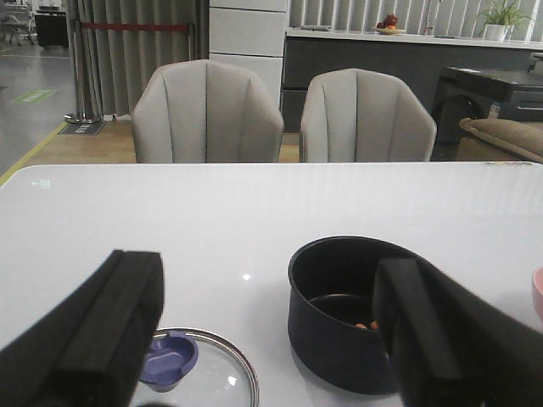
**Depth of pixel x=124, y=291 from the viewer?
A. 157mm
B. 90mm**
B

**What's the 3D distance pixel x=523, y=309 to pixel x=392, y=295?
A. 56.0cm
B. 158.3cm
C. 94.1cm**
A

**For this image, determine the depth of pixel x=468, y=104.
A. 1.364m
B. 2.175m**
B

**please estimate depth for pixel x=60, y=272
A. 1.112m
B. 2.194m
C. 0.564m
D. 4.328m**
C

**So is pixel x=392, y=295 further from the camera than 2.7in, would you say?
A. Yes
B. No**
A

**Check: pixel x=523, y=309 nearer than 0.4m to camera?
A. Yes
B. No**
B

